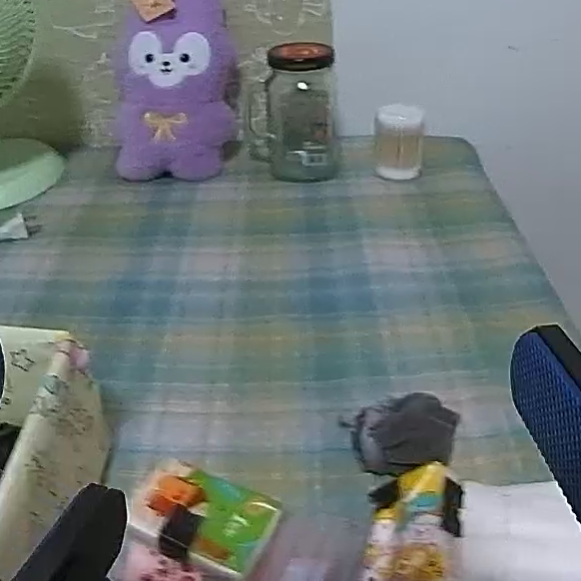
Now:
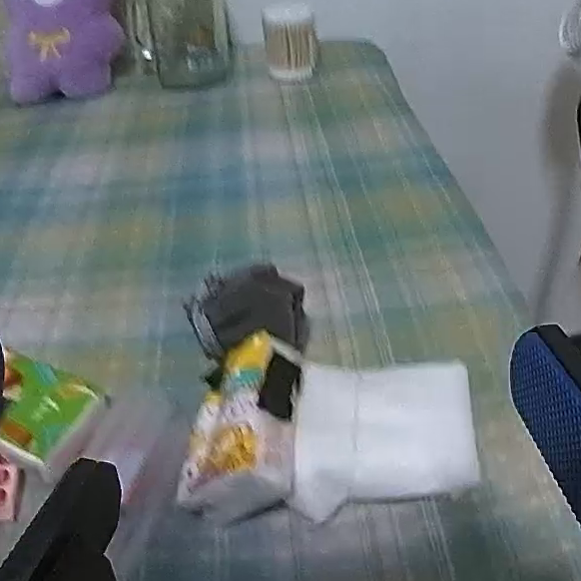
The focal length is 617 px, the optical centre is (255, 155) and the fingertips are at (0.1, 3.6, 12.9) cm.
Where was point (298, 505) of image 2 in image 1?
out of view
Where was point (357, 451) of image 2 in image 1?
[510, 559]
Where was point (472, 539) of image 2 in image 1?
out of view
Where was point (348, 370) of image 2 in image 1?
[494, 487]
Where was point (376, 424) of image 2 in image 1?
[524, 536]
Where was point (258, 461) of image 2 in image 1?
[445, 575]
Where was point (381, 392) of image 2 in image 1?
[526, 509]
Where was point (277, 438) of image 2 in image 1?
[453, 553]
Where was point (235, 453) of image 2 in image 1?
[426, 568]
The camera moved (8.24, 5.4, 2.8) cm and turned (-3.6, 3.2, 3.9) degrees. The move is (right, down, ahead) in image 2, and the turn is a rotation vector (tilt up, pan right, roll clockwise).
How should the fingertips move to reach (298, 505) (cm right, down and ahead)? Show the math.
Same point in image 1: out of view, so can't triangulate
Depth by eye ≈ 22.1 cm
Right of the camera ≈ 1.8 cm
Down from the camera ≈ 14.2 cm
From the fingertips = (right, down, depth) − fingertips = (1.8, 14.2, 22.1) − (0.1, 3.6, 12.9) = (1.7, 10.6, 9.2) cm
Between the fingers? no
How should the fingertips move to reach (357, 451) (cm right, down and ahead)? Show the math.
Same point in image 1: (510, 559)
Lens distortion: too large to triangulate
Depth by eye ≈ 22.3 cm
Right of the camera ≈ 4.1 cm
Down from the camera ≈ 11.8 cm
From the fingertips = (right, down, depth) − fingertips = (4.1, 11.8, 22.3) − (0.1, 3.6, 12.9) = (4.0, 8.2, 9.4) cm
Between the fingers? no
